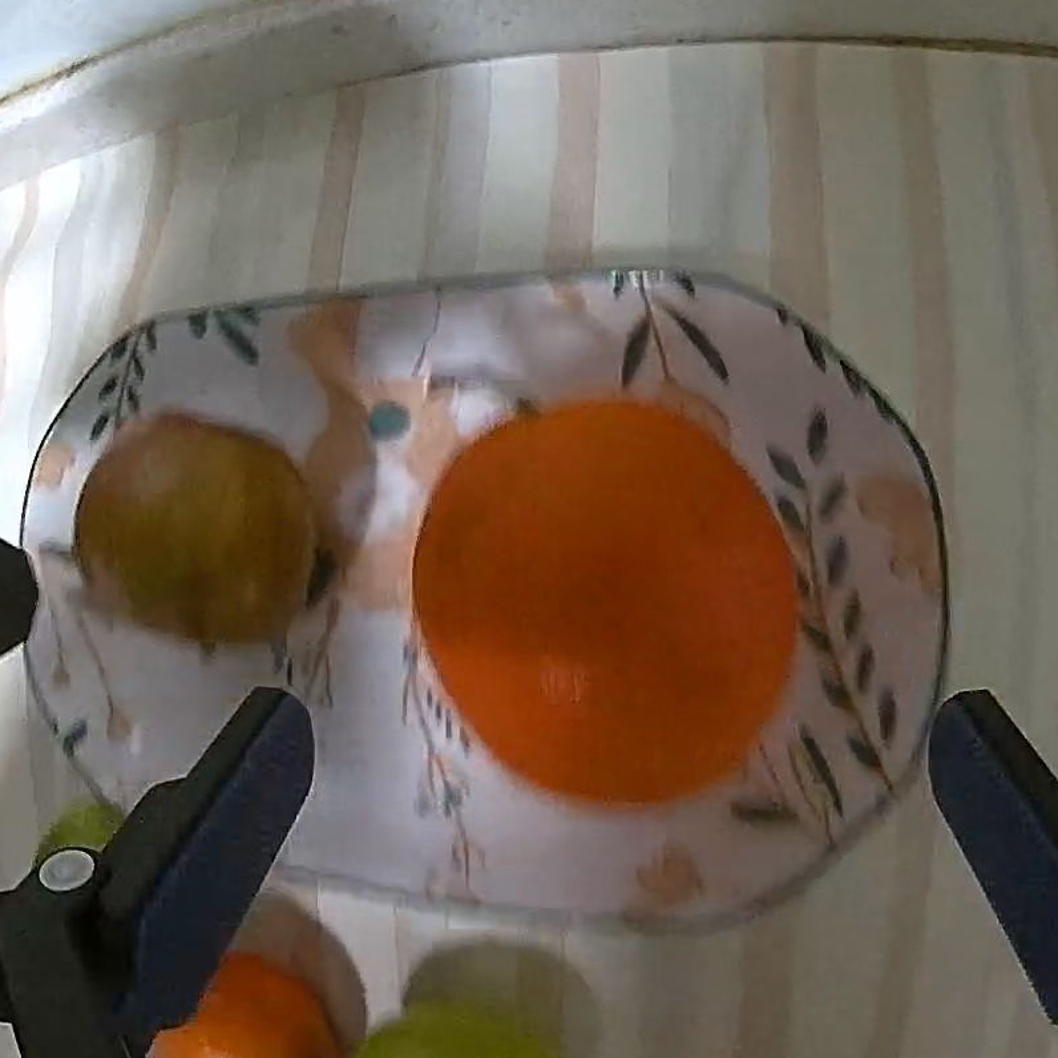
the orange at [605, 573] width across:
69 mm.
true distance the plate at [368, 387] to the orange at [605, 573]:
116 mm.
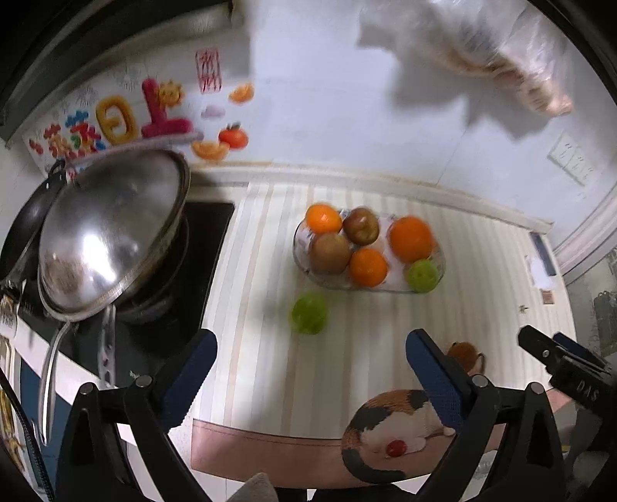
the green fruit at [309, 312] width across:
51 mm.
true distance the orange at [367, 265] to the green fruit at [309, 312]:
110 mm.
